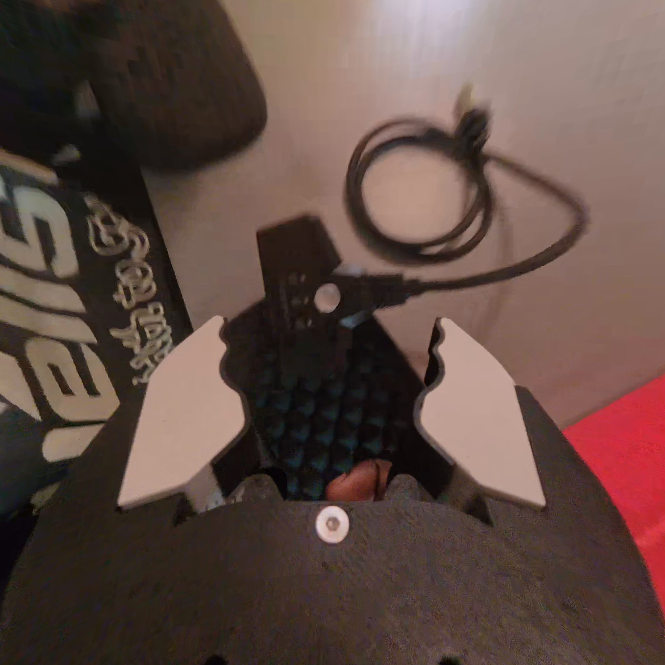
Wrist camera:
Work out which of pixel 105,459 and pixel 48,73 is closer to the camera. pixel 105,459
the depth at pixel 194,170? 22.7 centimeters
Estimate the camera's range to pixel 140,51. 22.0 centimeters
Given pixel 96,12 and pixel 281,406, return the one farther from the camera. pixel 96,12
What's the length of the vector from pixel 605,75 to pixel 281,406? 39.9 centimeters
